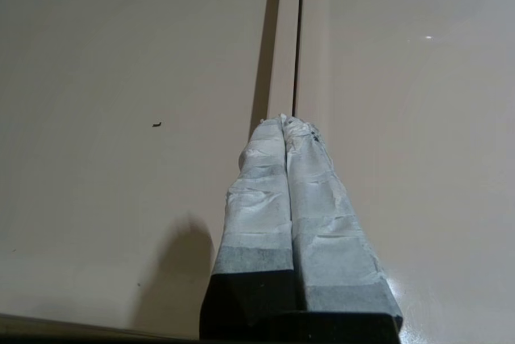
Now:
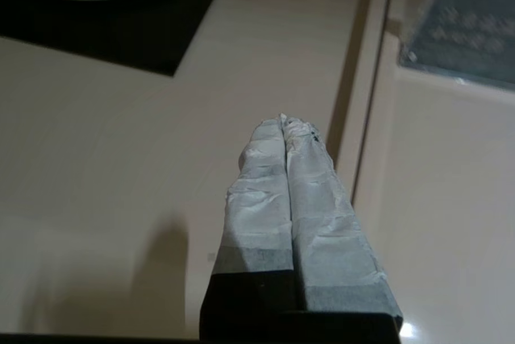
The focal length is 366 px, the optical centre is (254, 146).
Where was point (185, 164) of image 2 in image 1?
[117, 51]
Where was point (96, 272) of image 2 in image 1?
[23, 161]
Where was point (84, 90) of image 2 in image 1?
out of view
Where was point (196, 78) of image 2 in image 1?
out of view
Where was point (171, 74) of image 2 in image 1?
out of view
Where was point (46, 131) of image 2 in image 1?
out of view
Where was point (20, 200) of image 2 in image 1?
out of view
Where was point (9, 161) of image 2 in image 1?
out of view
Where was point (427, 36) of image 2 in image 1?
out of view
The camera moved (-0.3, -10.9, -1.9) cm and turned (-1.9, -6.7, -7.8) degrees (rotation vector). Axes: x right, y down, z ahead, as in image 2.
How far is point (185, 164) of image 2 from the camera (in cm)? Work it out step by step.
Match in image 1: (117, 51)
Lens distortion: small
With the camera's turn undone = (117, 51) rotated by (1.9, 6.7, 7.8) degrees = (177, 27)
Disparity in y = 27 − 164 = -137 px
Pixels from centre = 27 − 146 = -119 px
Depth = (focal length × move down − pixels from centre × move ahead) ÷ disparity = (366 × (-10.9) − (-119) × (-1.9)) ÷ (-137) = (-3989.4 − 226.1) ÷ (-137) = -4215.5 ÷ (-137) = 30.8 cm
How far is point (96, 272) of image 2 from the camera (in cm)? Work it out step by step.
Match in image 1: (23, 161)
Lens distortion: small
With the camera's turn undone = (23, 161) rotated by (1.9, 6.7, 7.8) degrees = (80, 122)
Disparity in y = 122 − 272 = -150 px
Pixels from centre = 122 − 146 = -24 px
Depth = (focal length × move down − pixels from centre × move ahead) ÷ disparity = (366 × (-10.9) − (-24) × (-1.9)) ÷ (-150) = (-3989.4 − 45.6) ÷ (-150) = -4035 ÷ (-150) = 26.9 cm
